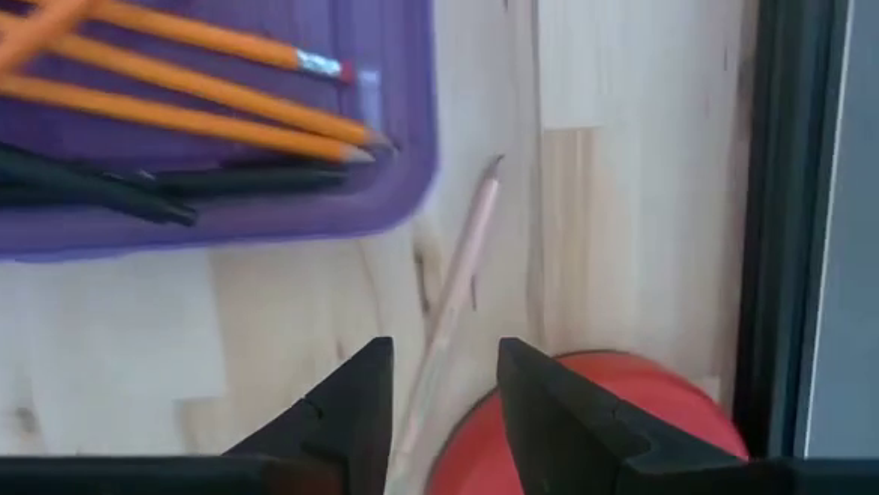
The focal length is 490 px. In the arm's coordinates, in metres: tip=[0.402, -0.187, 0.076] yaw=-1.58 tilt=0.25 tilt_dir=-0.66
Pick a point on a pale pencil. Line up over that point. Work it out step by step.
Pale pencil: at (462, 262)
Going straight down, the gripper lands at: (396, 286)
Offset right in the image: about 0.027 m
Offset up in the image: about 0.009 m
Image right, in the arm's axes = (cos(yaw), sin(yaw)) = (cos(-1.58), sin(-1.58)) = (-0.009, -1.000)
Image up, in the arm's axes = (-sin(yaw), cos(yaw)) = (1.000, -0.009)
Move = offset right * image right + offset up * image up = 0.027 * (-0.009, -1.000) + 0.009 * (1.000, -0.009) = (0.009, -0.027) m
Goal = tip + move = (0.402, -0.187) + (0.009, -0.027) = (0.411, -0.214) m
Length of the move = sqrt(0.009^2 + (-0.027)^2) = 0.028 m
Lined up before the move (within 0.02 m)? 0.028 >= 0.02, so no
